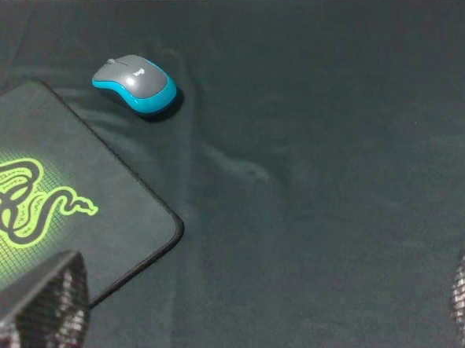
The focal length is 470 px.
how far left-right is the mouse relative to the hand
11.2 cm to the left

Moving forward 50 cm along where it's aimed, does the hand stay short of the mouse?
No

